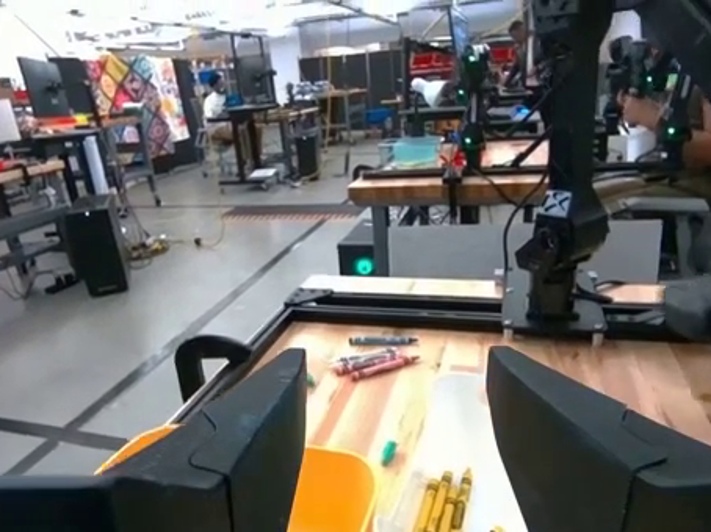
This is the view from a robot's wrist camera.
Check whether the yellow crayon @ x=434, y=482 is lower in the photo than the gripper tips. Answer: yes
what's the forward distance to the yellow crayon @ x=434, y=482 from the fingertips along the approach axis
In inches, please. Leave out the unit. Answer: 9.9
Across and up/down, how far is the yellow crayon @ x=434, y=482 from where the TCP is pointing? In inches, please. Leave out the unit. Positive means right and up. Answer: (2.2, -9.8)
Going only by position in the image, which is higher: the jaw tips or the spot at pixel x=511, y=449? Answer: the jaw tips
